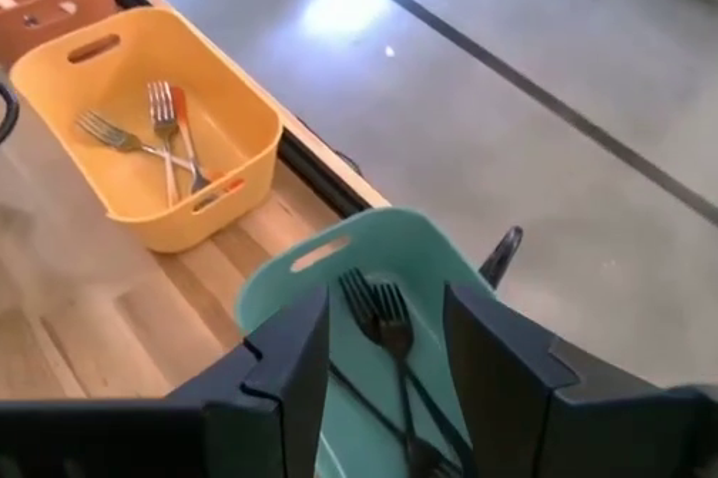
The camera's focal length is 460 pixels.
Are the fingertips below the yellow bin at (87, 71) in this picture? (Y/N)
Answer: Y.
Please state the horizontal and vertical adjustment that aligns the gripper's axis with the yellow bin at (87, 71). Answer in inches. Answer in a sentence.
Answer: The alignment correction needed for the yellow bin in the gripper's frame is 9.5 inches left and 1.5 inches up.
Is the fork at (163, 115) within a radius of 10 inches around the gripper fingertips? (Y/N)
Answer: N
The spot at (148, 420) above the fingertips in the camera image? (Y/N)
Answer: N.
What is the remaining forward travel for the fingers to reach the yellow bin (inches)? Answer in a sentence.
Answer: Only counting the approach direction, the yellow bin is forward of the fingertip plane by 13.1 inches.
